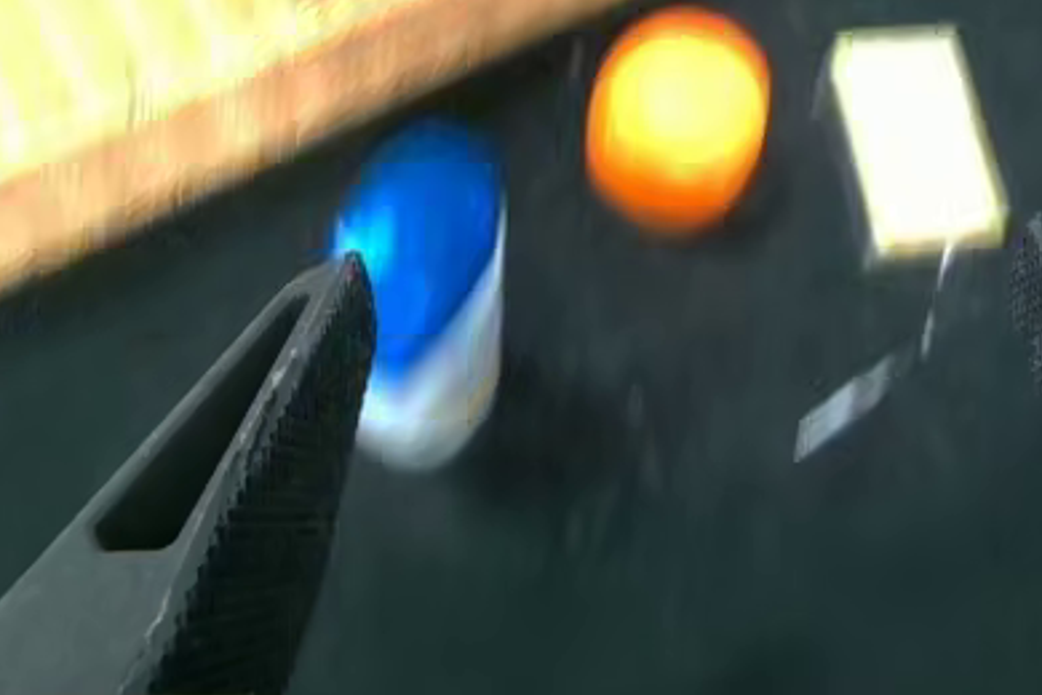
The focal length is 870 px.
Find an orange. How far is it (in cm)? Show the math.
Location: (677, 126)
Endpoints: (591, 102), (761, 136)
Size in the image = sqrt((761 - 591)**2 + (136 - 102)**2) = 173 px
True size ~ 6.8 cm
Depth = focal length * true size / size in the image = 870 * 6.8 / 173 = 34.2 cm
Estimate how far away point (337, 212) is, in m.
0.364
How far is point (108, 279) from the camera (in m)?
0.343
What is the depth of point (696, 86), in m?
0.329
